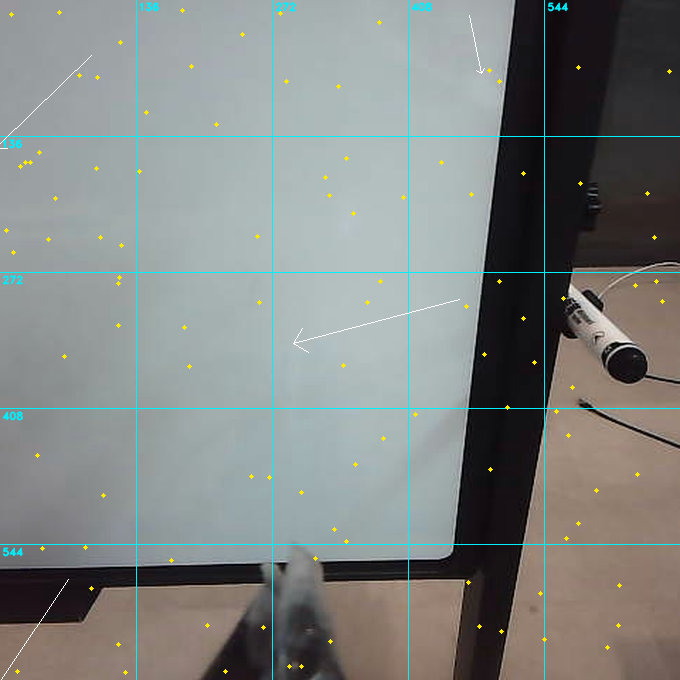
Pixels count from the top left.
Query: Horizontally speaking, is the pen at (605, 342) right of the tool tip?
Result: Yes.
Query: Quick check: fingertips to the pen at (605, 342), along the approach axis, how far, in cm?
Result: Around 16.5 cm forward.
